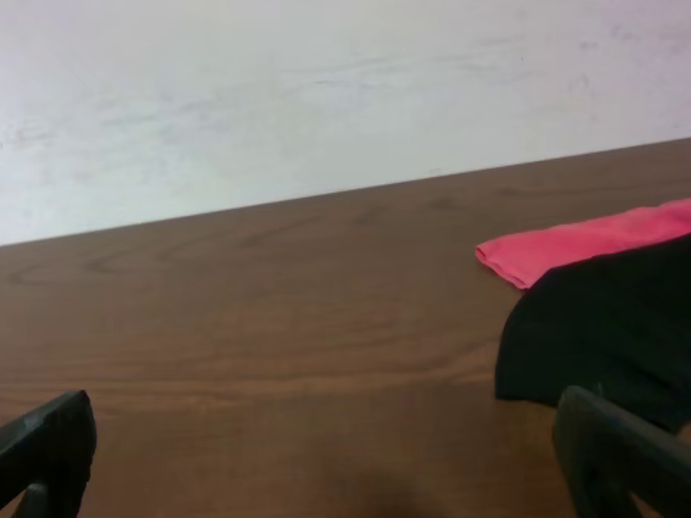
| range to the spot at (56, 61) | 531 mm |
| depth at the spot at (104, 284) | 507 mm |
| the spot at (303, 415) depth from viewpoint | 314 mm |
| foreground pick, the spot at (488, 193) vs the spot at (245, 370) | The spot at (245, 370) |
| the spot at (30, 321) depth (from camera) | 463 mm |
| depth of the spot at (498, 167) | 606 mm |
